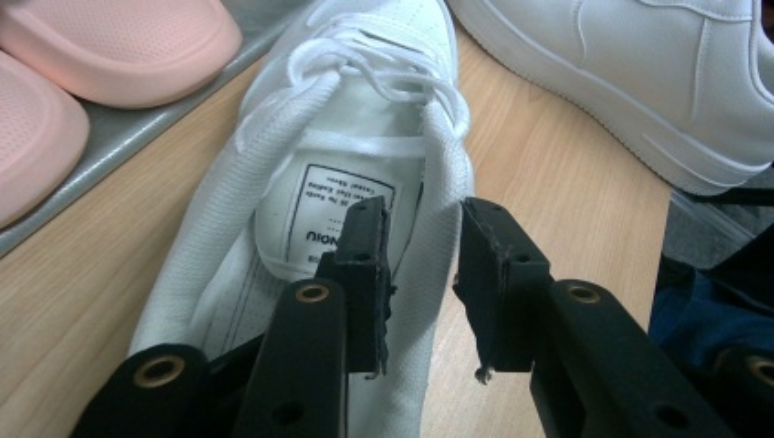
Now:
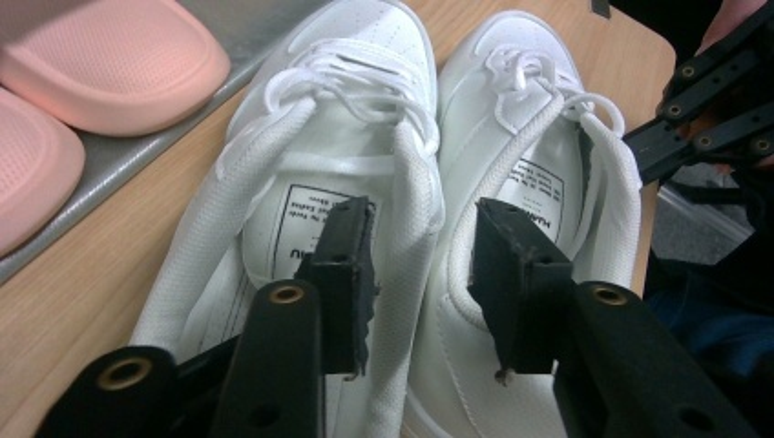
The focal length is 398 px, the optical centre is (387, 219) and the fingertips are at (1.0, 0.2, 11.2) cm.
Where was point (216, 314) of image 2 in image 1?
[226, 295]
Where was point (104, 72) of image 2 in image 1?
[111, 38]
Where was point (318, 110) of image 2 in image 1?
[341, 85]
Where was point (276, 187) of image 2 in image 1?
[293, 165]
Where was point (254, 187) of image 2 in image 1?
[275, 162]
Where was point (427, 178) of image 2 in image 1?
[463, 161]
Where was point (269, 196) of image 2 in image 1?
[285, 174]
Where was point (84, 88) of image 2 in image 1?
[90, 55]
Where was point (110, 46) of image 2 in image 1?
[117, 12]
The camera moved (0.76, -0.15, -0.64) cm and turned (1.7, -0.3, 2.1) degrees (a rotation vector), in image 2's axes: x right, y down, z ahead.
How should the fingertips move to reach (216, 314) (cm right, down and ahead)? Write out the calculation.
In image 1: (226, 295)
Lens distortion: small
Corrected for the turn = (226, 295) rotated by (-1.7, 0.3, -2.1) degrees = (231, 313)
Disparity in x = 231 - 216 = 15 px
Pixels from centre = 231 - 387 = -156 px
Depth = (focal length × move right - pixels from centre × move ahead) / disparity = (398 × 0.76 - (-156) × (-0.64)) / 15 = (302.48 - 99.84) / 15 = 202.64 / 15 = 13.5 cm
Right of the camera = (x - centre x) × depth / focal length = (216 - 387) × 13.5 / 398 = -5.8 cm
Down from the camera = (y - centre y) × depth / focal length = (314 - 219) × 13.5 / 398 = 3.2 cm
Offset = (right, down, depth) - fingertips = (-5.8, 3.2, 13.5) - (1.0, 0.2, 11.2) = (-6.8, 3.0, 2.3) cm
Would the fingertips close on that exact spot? no
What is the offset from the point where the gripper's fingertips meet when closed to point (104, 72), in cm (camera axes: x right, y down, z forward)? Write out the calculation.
In image 1: (111, 38)
Lens distortion: small
Corrected for the turn = (111, 38) rotated by (-1.7, 0.3, -2.1) degrees = (111, 63)
Disparity in y = 63 - 72 = -9 px, too small to triangulate
Depth ≈ 18.4 cm
Right of the camera ≈ -13.2 cm
Down from the camera ≈ -6.9 cm
Offset = (right, down, depth) - fingertips = (-13.2, -6.9, 18.4) - (1.0, 0.2, 11.2) = (-14.2, -7.1, 7.2) cm
Would the fingertips close on that exact spot? no
